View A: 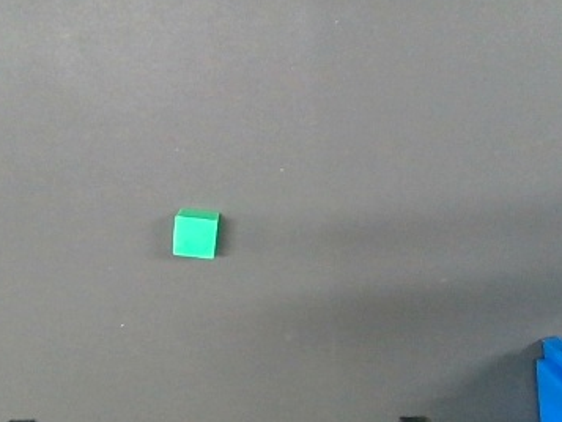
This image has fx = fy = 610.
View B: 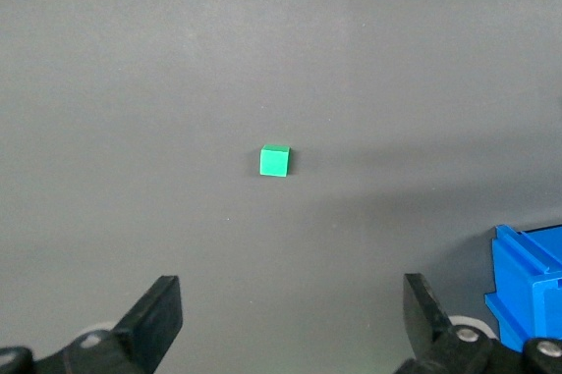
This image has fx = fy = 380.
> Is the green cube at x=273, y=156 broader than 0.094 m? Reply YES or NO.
NO
